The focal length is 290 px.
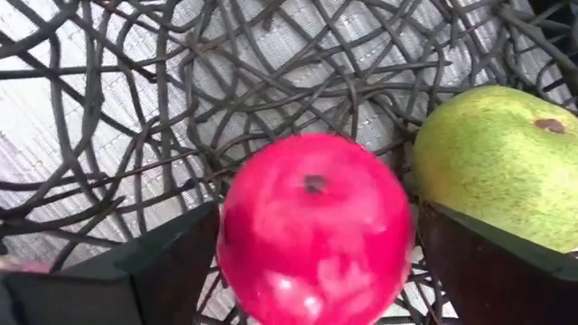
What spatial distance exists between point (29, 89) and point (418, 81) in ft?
0.77

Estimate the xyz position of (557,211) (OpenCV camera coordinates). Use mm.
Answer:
(101, 18, 108)

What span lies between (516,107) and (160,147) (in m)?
0.18

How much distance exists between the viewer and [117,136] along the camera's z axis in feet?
0.57

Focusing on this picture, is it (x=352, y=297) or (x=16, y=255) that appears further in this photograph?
(x=16, y=255)

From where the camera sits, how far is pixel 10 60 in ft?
0.55

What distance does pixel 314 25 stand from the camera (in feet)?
0.56

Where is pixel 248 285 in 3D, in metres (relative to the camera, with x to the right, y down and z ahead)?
(-0.014, 0.042, 0.100)

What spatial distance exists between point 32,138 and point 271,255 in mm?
171

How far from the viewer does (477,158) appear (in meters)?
0.12

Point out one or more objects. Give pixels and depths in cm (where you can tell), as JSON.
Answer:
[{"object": "glossy round red apple", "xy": [314, 229], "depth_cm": 9.5}, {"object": "black wire basket", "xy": [135, 107]}]

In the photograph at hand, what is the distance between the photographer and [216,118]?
17.4 cm

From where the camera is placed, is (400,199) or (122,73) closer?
(400,199)

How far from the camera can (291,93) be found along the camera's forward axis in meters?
0.17

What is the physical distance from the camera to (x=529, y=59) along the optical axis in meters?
0.18

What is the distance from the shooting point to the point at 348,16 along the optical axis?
172mm

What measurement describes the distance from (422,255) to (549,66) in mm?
144

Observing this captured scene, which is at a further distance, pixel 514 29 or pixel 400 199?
pixel 514 29
